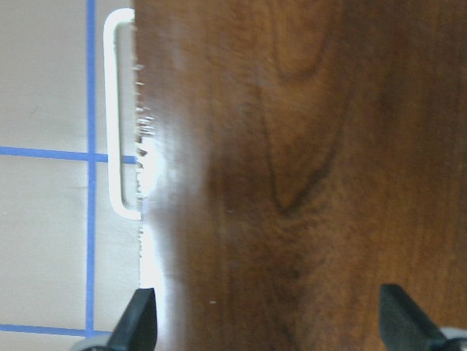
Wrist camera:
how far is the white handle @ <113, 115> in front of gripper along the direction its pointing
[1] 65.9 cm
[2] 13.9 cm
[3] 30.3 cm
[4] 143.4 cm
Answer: 3
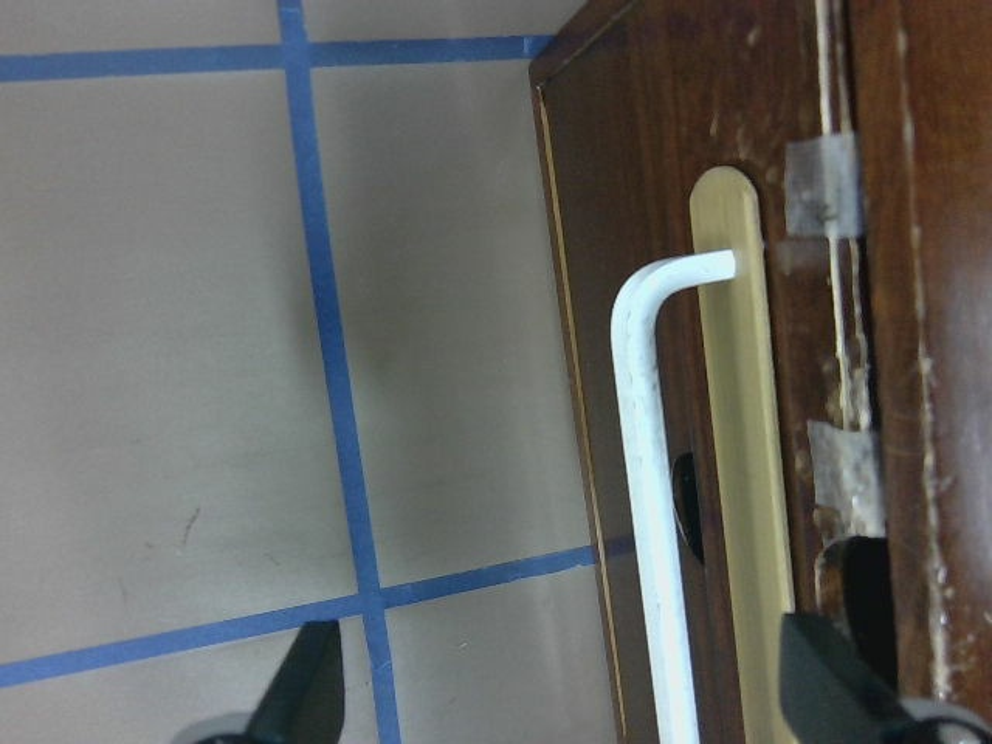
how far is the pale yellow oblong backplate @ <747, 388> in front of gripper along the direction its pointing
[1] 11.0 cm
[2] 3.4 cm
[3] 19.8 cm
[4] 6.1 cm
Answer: 2
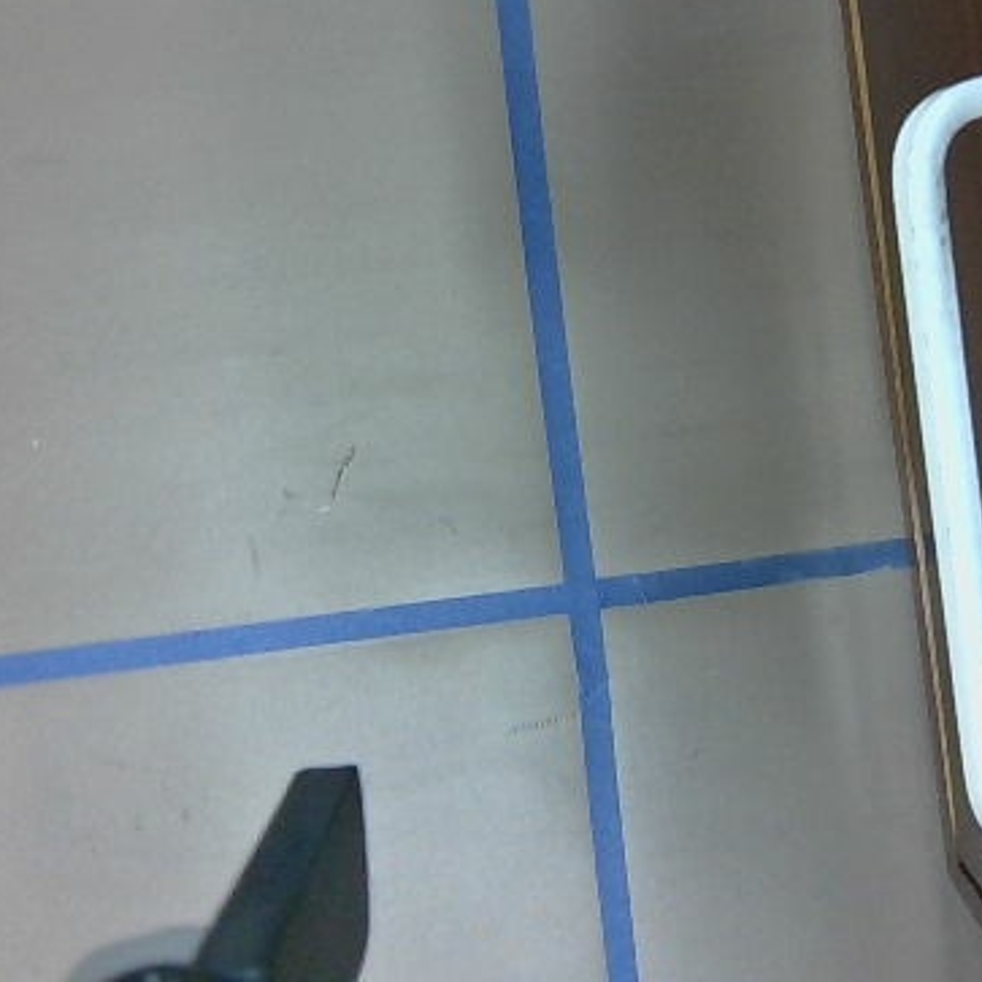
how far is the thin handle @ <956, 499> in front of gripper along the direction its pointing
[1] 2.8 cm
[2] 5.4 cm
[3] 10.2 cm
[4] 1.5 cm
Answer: 3
